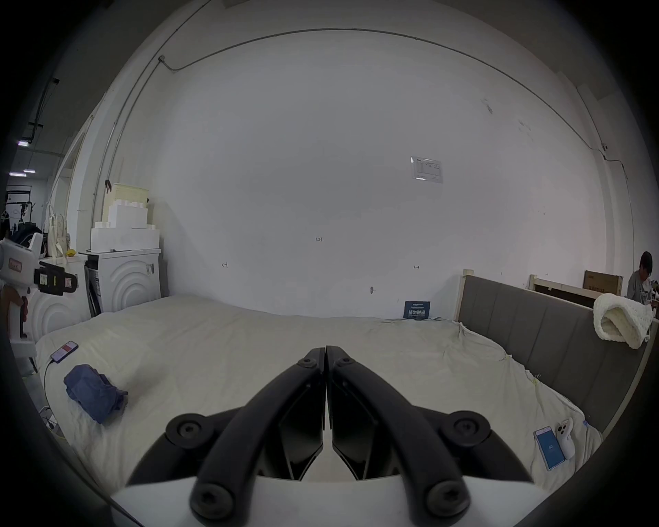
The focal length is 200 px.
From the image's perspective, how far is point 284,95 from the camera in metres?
1.05

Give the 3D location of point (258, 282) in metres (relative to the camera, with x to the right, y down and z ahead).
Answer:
(-0.451, 0.117, 1.187)

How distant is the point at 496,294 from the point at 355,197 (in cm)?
92.5

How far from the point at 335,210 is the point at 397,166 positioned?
0.48 m

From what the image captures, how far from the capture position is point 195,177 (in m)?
1.16

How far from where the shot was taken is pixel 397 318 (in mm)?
1143

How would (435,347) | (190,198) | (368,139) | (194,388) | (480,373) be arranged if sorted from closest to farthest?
1. (194,388)
2. (480,373)
3. (435,347)
4. (368,139)
5. (190,198)

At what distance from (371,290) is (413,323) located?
0.31 m

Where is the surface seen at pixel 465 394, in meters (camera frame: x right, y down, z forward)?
(0.407, 0.390, 0.403)

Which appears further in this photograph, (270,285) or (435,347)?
(270,285)

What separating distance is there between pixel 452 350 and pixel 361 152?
117.6cm

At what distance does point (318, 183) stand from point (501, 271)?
4.658 feet

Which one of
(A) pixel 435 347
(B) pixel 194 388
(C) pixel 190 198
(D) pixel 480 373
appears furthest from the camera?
(C) pixel 190 198

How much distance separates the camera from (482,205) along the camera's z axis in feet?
3.40

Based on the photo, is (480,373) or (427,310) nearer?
(480,373)

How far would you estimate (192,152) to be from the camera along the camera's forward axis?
1143 millimetres

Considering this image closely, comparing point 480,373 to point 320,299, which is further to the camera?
point 320,299

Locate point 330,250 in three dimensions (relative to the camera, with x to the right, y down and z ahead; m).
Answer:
(0.003, -0.081, 1.141)

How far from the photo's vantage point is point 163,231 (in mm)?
1224

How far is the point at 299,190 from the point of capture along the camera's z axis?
112.0 centimetres

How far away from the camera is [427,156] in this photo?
3.420 feet

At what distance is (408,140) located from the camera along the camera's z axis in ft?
3.42

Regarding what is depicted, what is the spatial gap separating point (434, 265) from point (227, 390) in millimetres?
1210
